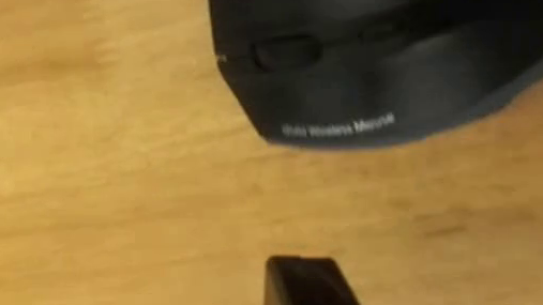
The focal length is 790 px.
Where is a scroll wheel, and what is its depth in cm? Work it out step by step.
Location: (287, 52)
Edge pixels: (252, 57), (322, 49)
Size in pixels = sqrt((322 - 252)**2 + (57 - 49)**2) = 70 px
Actual size ~ 1.6 cm
Depth = focal length * actual size / size in pixels = 790 * 1.6 / 70 = 18.1 cm
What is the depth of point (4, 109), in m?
0.237
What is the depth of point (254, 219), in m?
0.241
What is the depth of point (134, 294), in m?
0.262
